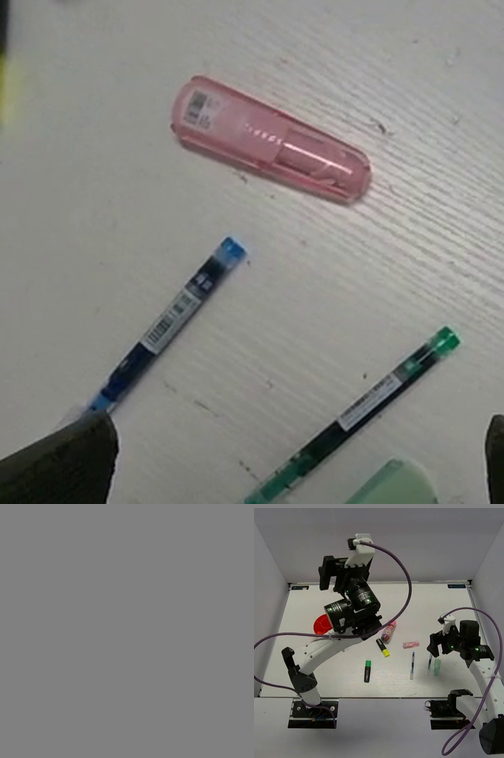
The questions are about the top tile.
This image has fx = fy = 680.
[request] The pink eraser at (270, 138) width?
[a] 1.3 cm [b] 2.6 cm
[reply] b
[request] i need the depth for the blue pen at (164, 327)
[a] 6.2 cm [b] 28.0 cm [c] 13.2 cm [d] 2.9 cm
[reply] b
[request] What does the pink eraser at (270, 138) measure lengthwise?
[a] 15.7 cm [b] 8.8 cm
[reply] b
